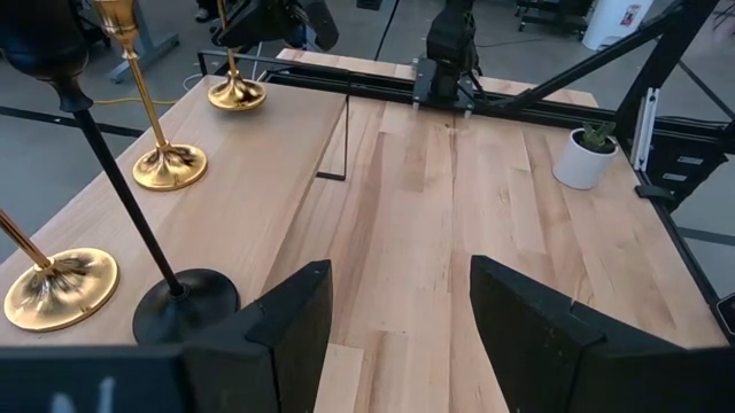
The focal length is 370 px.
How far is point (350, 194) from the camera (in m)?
0.576
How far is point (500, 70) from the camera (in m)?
2.812
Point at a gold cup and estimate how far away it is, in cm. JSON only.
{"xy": [64, 287], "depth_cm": 26.2}
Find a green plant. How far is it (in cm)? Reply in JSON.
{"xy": [595, 141], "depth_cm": 59.7}
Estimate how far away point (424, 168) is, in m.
0.636
